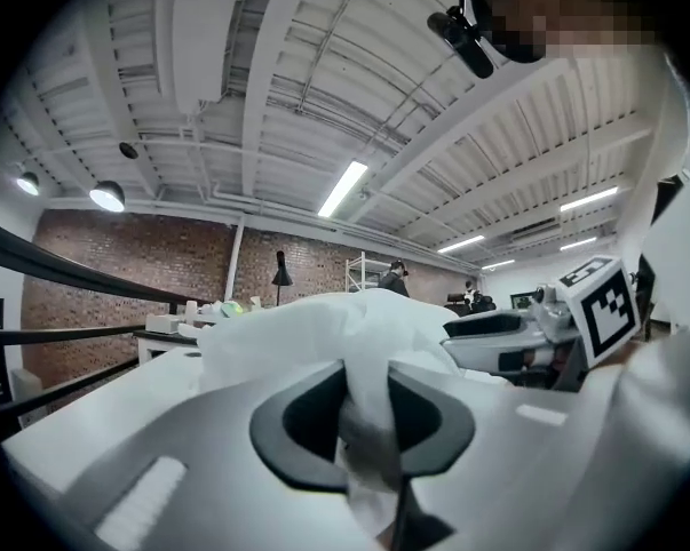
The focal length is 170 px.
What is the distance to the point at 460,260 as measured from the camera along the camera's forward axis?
15.255 feet

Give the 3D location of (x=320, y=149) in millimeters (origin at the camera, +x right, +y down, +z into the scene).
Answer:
(-336, -1704, 2023)

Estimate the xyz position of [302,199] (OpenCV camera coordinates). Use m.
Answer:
(-0.804, -1.436, 3.072)

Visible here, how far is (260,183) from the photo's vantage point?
2612 millimetres

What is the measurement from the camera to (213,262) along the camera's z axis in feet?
8.26

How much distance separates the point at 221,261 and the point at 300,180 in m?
1.89

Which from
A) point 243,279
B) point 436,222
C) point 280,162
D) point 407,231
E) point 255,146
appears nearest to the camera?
point 255,146

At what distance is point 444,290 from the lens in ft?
16.41

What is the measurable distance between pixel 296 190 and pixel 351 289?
7.211 feet

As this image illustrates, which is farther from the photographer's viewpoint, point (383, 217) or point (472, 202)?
point (383, 217)

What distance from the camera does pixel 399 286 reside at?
6.688 feet

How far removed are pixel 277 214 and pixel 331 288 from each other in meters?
1.74

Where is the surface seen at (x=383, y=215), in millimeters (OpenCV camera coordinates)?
(838, -1309, 3579)

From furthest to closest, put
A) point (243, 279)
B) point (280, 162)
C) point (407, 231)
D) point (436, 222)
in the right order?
point (407, 231) → point (436, 222) → point (243, 279) → point (280, 162)

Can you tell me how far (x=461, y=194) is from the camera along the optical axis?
8.799 ft

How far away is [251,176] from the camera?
2160 mm

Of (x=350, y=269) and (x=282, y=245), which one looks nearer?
(x=282, y=245)

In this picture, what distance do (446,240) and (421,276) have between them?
50.21 inches

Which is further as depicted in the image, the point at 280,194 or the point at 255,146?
the point at 280,194

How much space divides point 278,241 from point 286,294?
1.00 metres

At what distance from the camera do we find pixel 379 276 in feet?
12.89

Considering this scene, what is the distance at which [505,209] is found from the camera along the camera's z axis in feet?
9.15

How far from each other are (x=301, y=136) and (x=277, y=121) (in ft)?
1.15
